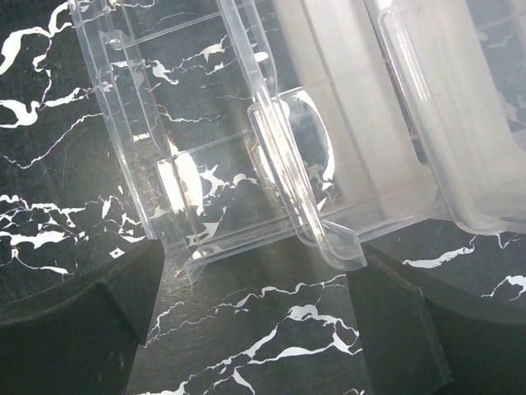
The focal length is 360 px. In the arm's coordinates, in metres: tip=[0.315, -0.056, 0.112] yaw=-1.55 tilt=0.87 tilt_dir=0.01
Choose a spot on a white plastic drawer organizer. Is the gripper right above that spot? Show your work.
White plastic drawer organizer: at (246, 92)
Spot straight below the gripper: (249, 228)
Gap right in the picture ≈ -0.002 m
Gap up in the picture ≈ 0.095 m
Picture right, in the arm's axes = (cos(yaw), sin(yaw)) = (cos(-1.55), sin(-1.55)) = (0.021, -1.000)
Picture up, in the arm's axes = (-sin(yaw), cos(yaw)) = (1.000, 0.021)
Move = gap right × picture right + gap up × picture up = -0.002 × (0.021, -1.000) + 0.095 × (1.000, 0.021) = (0.095, 0.004) m
New position = tip + move = (0.315, -0.056) + (0.095, 0.004) = (0.410, -0.052) m
Length of the move = √(0.095² + 0.004²) = 0.095 m
Lined up (within 0.02 m)? 0.095 ≥ 0.02, so no
